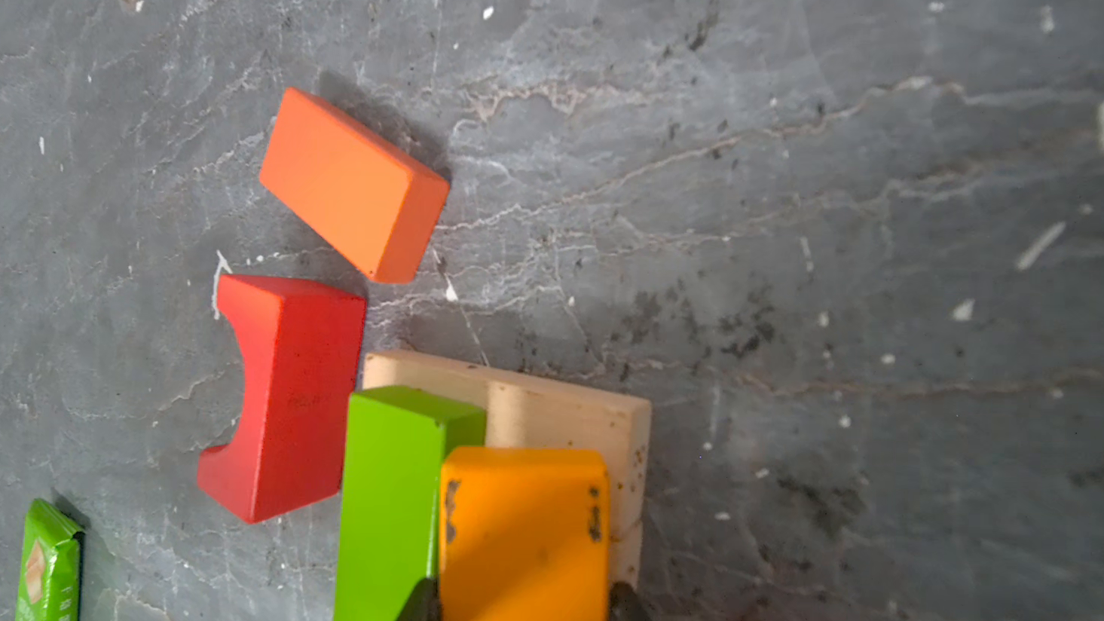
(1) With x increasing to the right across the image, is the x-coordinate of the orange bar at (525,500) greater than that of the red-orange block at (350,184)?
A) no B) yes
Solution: B
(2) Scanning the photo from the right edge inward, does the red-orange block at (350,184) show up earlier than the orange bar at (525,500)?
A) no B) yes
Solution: A
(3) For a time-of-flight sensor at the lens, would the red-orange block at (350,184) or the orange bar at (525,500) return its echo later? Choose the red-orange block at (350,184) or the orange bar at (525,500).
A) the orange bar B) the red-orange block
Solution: B
